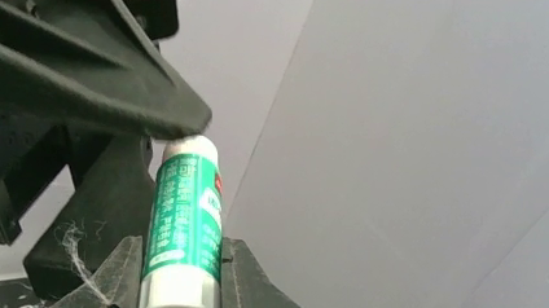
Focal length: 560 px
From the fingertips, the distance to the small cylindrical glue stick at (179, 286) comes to 2.9cm.
